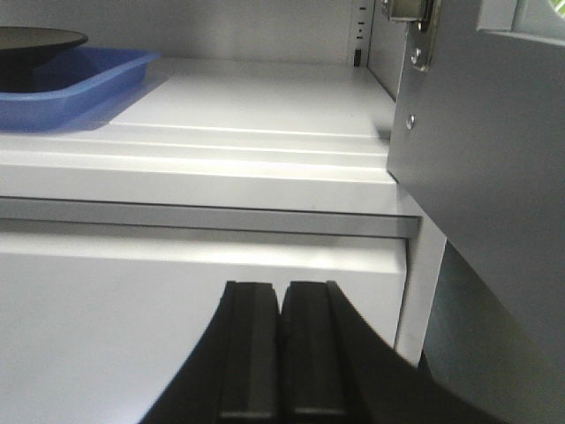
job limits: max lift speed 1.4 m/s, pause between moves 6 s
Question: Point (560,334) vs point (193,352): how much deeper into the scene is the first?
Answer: About 62 mm

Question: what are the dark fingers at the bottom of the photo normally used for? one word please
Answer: gripping

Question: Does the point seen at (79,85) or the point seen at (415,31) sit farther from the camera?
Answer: The point seen at (79,85)

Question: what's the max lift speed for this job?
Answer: the max lift speed is 1.4 m/s.

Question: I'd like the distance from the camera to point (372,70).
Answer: About 622 mm

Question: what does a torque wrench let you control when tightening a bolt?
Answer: how much torque you apply

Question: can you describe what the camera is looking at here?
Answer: the view shows a pale shelf or cabinet-like unit with a grey panel standing along the right side. a blue tray-like object with something dark and rounded on it sits at the upper left. dark gripper fingers stick up from the bottom of the frame.

